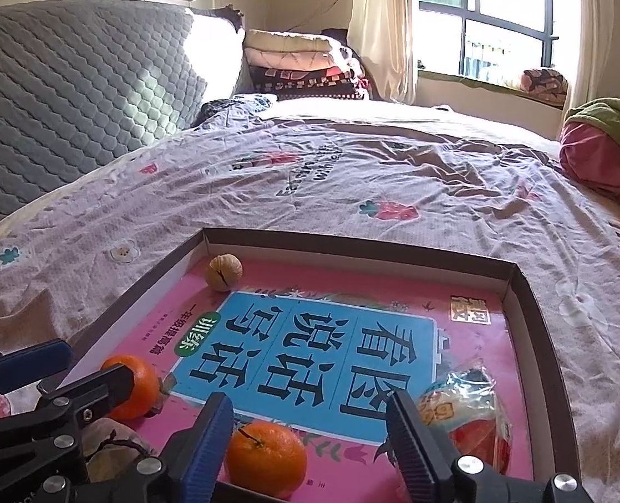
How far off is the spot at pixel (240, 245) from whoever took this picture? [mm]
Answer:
The spot at pixel (240, 245) sits about 326 mm away.
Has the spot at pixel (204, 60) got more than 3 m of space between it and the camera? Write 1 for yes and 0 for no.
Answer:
0
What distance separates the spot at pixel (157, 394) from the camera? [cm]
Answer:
17.1 cm, roughly.
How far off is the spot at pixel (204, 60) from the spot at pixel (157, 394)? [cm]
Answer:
They're about 145.5 cm apart.
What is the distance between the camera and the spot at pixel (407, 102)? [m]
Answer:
About 2.307 m from the camera.
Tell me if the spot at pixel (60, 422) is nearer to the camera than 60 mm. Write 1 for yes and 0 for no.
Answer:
0
